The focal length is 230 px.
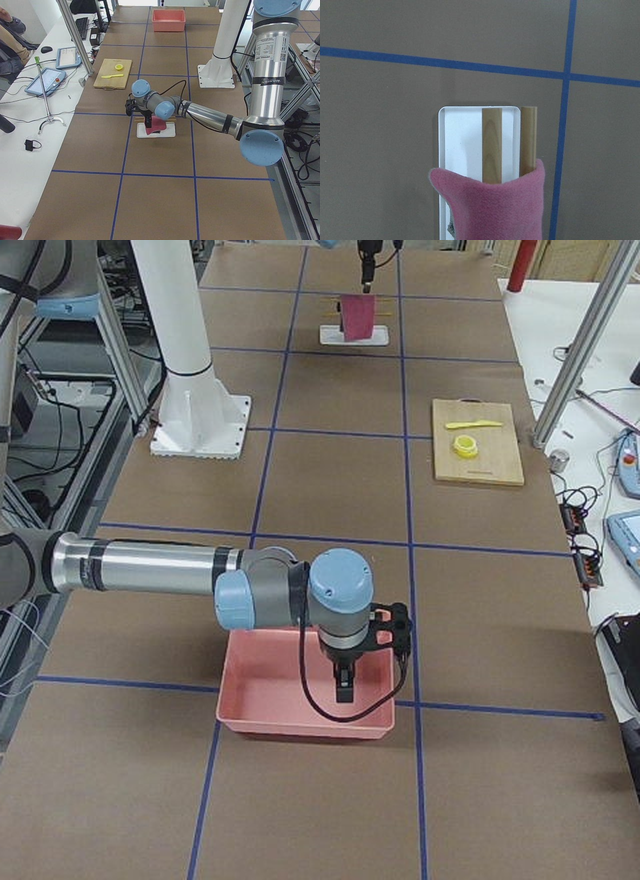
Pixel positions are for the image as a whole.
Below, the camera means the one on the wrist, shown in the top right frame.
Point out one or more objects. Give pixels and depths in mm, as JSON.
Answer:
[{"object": "cloth", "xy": [495, 210], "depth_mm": 155}]

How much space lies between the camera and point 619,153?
345mm

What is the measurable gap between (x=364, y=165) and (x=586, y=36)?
0.334m

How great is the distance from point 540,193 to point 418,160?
168mm

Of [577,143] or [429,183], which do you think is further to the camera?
[577,143]

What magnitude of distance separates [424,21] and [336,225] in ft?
0.866

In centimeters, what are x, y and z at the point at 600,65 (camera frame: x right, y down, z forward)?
(16.9, -7.8, 32.7)

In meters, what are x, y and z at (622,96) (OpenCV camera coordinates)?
(0.207, -0.036, 0.338)

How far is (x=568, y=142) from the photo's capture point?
1.072 feet

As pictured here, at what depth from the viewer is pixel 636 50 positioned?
0.336 meters

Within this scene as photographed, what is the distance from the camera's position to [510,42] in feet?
0.980

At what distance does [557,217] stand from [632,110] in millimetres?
191

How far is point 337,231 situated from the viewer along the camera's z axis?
276mm

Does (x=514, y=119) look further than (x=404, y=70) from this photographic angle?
Yes

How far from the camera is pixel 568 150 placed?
32.7 centimetres

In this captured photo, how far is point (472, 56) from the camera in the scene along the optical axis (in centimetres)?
29.1

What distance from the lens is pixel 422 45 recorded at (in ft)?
0.914

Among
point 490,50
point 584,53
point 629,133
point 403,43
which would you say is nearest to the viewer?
point 403,43
